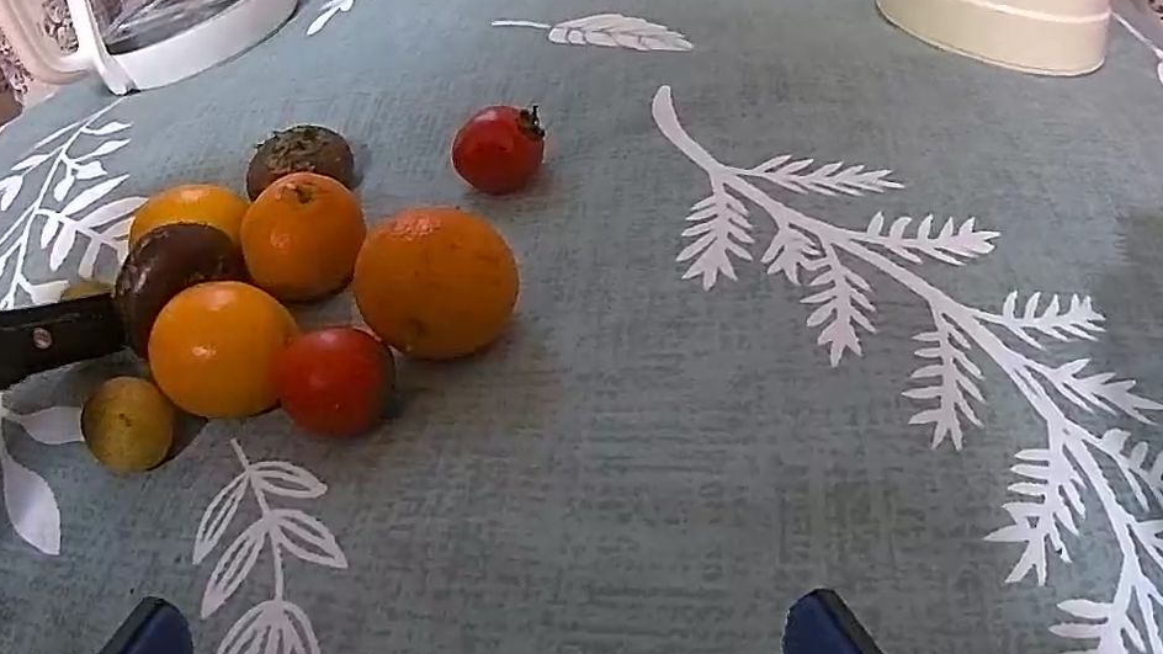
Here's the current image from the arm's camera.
<question>If I put my fingers on the left side of the red tomato at pixel (497, 149), from the camera's view, are they between the red tomato at pixel (497, 149) and the dark brown fruit at pixel (169, 260)?</question>
<answer>yes</answer>
<question>If the image were mirrored left to right before planning, on which side, right or left, would the dark brown fruit at pixel (169, 260) appear?</question>
<answer>right</answer>
<question>With y measured downward from the top of the image, whose center has the higher y number, the red tomato at pixel (497, 149) or the dark brown fruit at pixel (169, 260)?</question>
<answer>the dark brown fruit</answer>
<question>Suppose the image is rotated 180 degrees. Which of the red tomato at pixel (497, 149) or the dark brown fruit at pixel (169, 260) would end up nearer the top edge?</question>
<answer>the dark brown fruit</answer>
